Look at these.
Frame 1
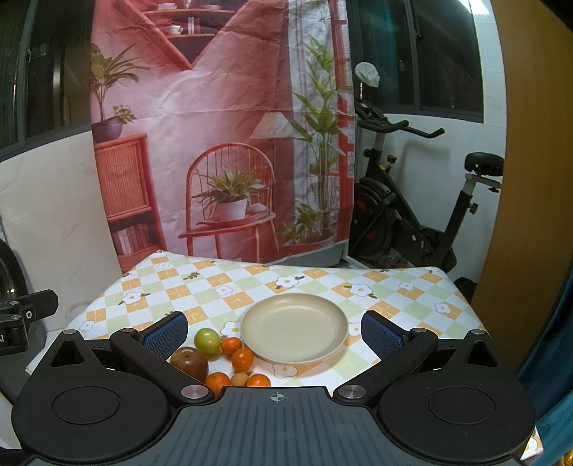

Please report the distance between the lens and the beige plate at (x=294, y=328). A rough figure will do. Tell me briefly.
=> It's about 49 cm away.
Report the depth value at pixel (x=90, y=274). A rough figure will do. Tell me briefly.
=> Depth: 115 cm.
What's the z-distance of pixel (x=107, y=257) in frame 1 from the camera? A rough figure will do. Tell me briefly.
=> I'd estimate 117 cm.
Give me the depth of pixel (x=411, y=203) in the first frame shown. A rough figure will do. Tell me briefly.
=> That's 150 cm.
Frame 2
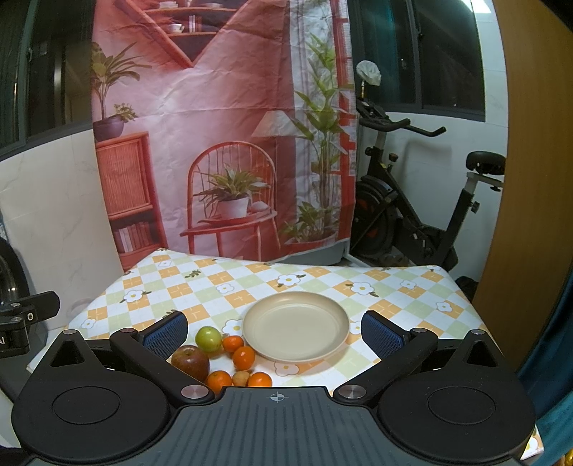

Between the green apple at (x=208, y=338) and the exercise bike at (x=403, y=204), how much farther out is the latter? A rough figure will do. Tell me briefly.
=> Approximately 86 cm.
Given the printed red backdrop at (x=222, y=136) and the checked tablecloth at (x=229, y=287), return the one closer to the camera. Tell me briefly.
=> The checked tablecloth is closer.
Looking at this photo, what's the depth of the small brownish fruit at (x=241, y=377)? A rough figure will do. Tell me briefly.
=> It's roughly 36 cm from the lens.
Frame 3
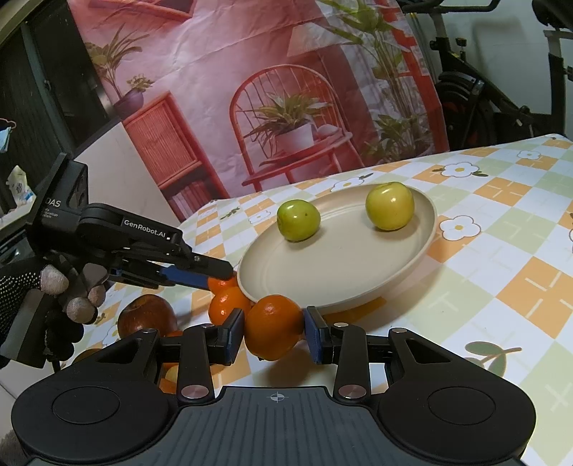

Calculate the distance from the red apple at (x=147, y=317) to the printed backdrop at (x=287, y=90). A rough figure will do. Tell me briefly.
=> Somewhere around 89 cm.
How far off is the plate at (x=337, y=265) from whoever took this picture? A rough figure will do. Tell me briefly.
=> It's 24 cm away.
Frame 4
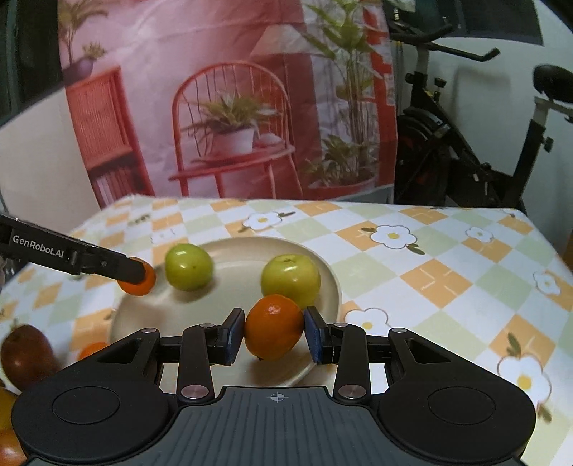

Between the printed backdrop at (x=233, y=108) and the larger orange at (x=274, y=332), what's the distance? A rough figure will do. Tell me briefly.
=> ~85 cm
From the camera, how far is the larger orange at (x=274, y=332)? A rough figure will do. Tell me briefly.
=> Close to 13 cm.
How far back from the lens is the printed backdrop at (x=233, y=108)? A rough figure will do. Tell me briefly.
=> It's about 79 cm away.
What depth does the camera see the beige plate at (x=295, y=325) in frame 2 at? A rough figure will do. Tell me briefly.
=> Approximately 50 cm.
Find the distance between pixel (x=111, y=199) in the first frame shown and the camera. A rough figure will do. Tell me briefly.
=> That's 86 cm.
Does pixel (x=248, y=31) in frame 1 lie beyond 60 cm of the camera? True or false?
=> true
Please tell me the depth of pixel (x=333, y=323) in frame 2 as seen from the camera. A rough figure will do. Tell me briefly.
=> Estimated at 49 cm.
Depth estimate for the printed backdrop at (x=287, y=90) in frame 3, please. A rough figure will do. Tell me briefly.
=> Roughly 83 cm.
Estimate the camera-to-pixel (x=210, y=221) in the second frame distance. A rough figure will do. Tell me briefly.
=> About 112 cm from the camera.
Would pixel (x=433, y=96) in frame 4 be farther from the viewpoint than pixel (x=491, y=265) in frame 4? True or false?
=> true
